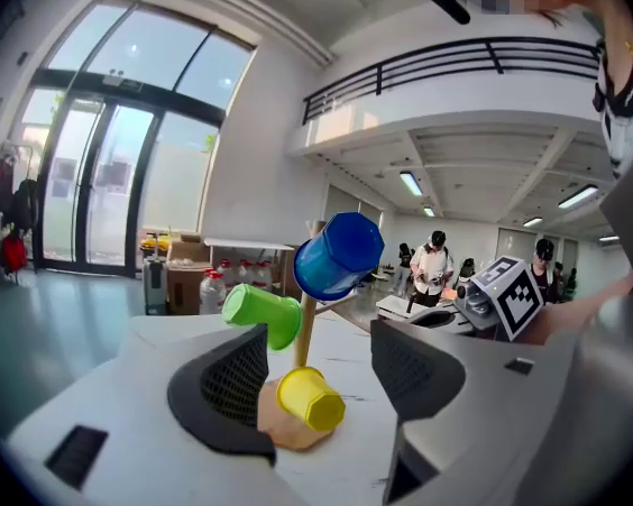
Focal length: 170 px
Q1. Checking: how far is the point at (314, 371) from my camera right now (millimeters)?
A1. 221mm from the camera.

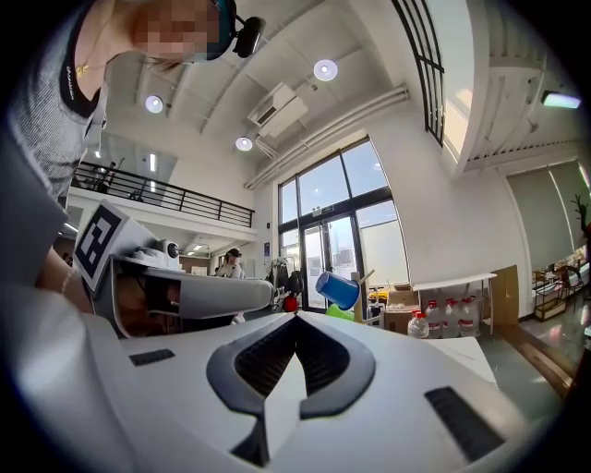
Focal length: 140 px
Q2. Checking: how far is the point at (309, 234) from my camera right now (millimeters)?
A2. 3900mm from the camera.

